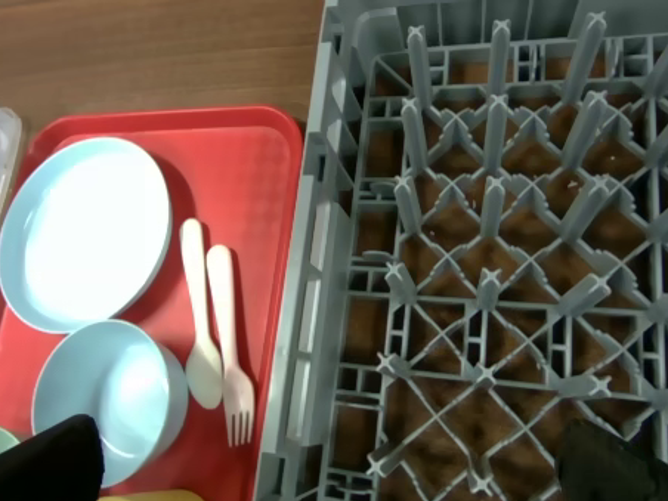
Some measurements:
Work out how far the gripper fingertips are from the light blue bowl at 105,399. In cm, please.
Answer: 35.8
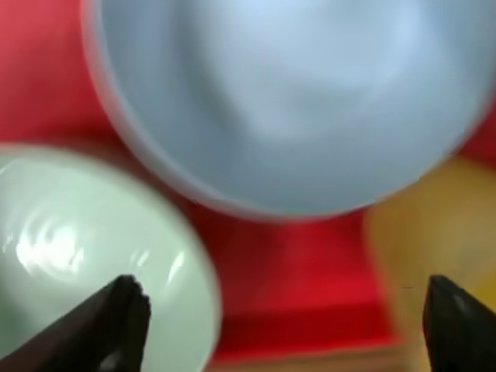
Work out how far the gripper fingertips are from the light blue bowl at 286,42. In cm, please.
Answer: 10.2
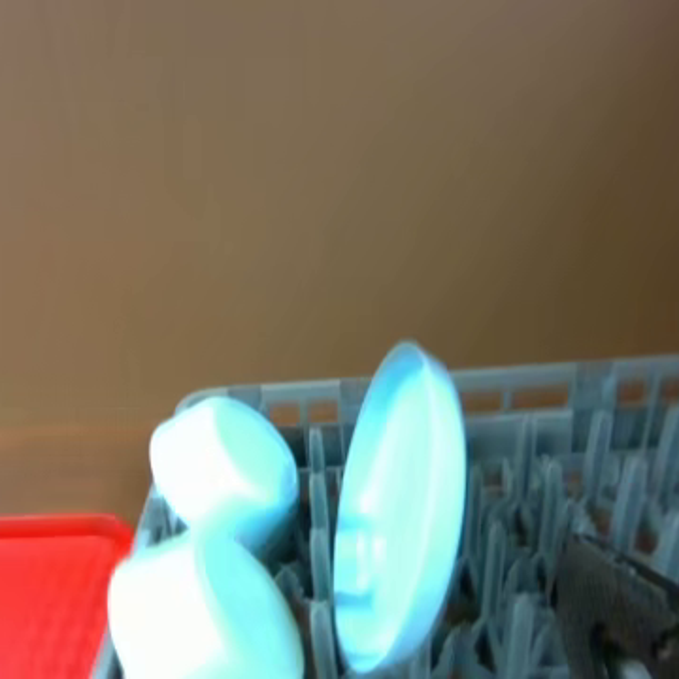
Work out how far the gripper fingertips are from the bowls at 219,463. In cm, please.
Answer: 32.0
